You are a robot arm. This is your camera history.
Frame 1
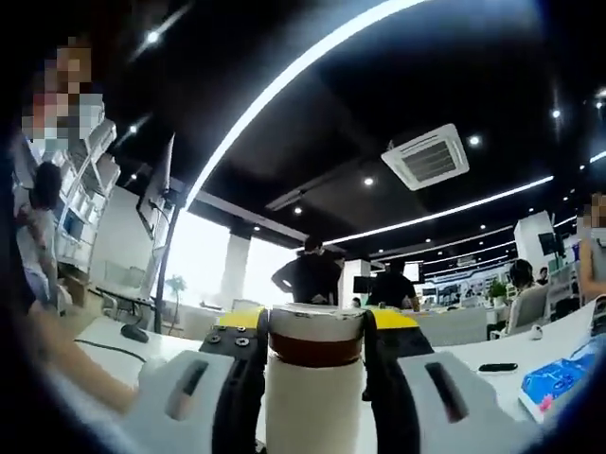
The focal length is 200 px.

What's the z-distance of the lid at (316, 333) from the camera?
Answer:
9 cm
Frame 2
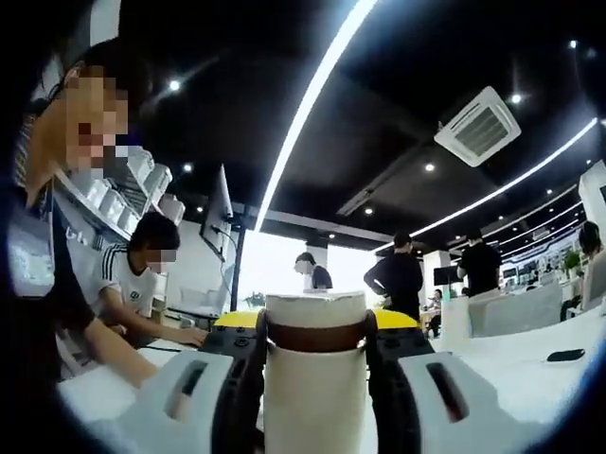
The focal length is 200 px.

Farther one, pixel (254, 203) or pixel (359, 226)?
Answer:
pixel (359, 226)
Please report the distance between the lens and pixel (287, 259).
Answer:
497 cm
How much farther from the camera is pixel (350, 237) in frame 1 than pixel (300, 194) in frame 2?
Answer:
133 cm
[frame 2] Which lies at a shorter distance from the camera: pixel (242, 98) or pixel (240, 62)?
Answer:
pixel (240, 62)
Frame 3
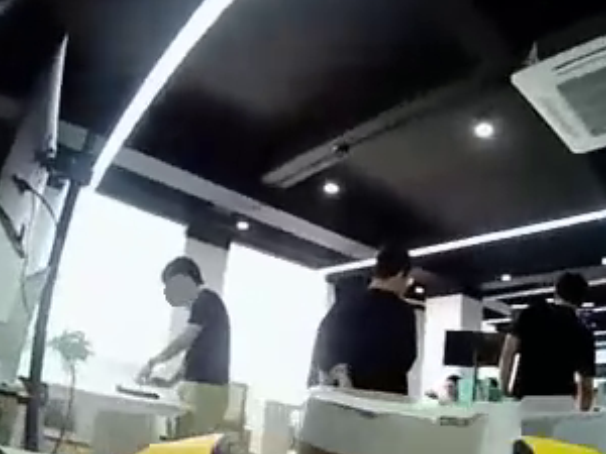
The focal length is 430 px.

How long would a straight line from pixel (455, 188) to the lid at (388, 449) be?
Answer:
390 cm
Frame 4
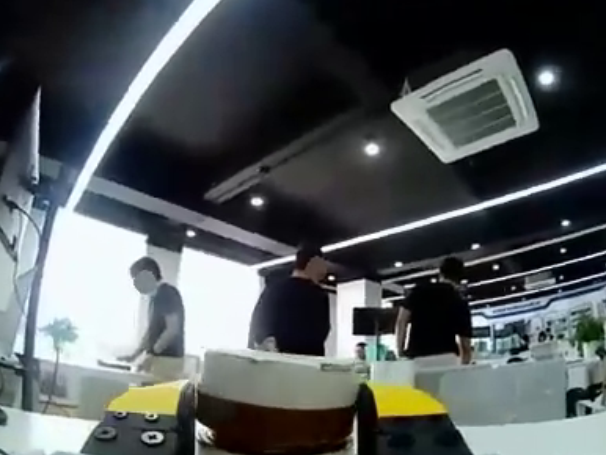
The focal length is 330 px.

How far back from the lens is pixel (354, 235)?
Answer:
488 cm
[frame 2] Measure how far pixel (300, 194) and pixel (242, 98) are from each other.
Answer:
210 cm
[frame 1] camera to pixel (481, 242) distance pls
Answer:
470 cm
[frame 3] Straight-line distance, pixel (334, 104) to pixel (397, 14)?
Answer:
93 cm
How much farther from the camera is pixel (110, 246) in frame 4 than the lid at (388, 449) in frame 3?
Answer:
401 cm
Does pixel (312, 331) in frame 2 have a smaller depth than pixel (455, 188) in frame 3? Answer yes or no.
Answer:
yes
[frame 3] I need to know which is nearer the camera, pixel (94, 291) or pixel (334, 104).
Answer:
pixel (334, 104)
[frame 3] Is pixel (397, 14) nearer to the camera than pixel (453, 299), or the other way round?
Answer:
pixel (397, 14)
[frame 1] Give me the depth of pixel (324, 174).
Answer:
315 cm
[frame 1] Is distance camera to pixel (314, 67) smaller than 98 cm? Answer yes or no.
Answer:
no
